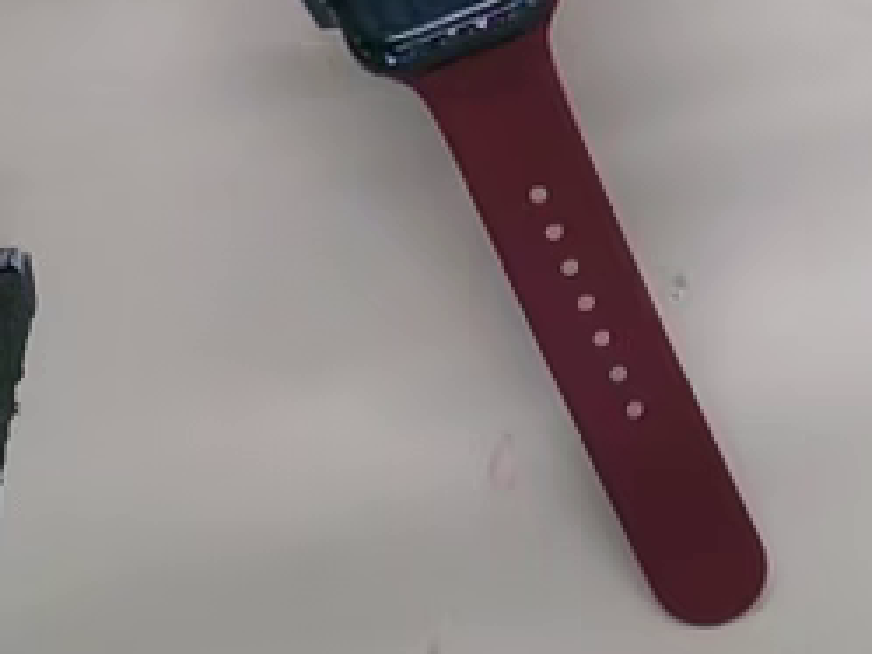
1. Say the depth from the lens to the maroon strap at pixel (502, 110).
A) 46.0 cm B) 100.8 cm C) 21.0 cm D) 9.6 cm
C
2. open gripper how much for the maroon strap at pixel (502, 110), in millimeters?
19 mm
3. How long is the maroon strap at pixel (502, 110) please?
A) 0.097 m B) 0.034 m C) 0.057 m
A
